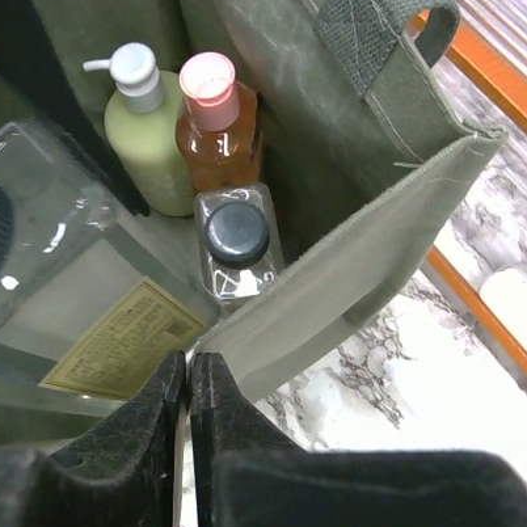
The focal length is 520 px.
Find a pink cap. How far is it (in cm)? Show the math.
Position in the image: (206, 78)
Opposite edges: (204, 52), (214, 130)
Apparent size = √((214 - 204)² + (130 - 52)²) = 79 px
Real size ≈ 4.1 cm
Distance = focal length · real size / apparent size = 520 · 4.1 / 79 = 27.0 cm
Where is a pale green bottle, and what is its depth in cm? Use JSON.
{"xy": [142, 110], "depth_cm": 35.4}
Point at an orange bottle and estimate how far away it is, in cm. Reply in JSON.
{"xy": [218, 129], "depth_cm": 29.7}
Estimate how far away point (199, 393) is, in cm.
10.7
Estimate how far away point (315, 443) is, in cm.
41.4
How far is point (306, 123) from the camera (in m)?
0.24
